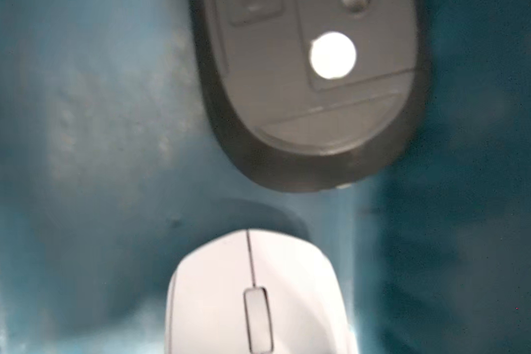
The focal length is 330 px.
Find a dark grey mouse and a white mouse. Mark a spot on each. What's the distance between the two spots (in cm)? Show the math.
Dark grey mouse: at (310, 51), depth ~ 8.0 cm
White mouse: at (257, 318), depth ~ 9.3 cm
Gap across the image ~ 6.5 cm
Depth gap = 9.3 - 8.0 = 1.3 cm
Distance = sqrt(gap across the image**2 + depth gap**2) = sqrt(6.5**2 + 1.3**2) = 6.6 cm
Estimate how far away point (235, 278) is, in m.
0.096
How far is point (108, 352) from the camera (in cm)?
11.8
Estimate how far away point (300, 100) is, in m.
0.081
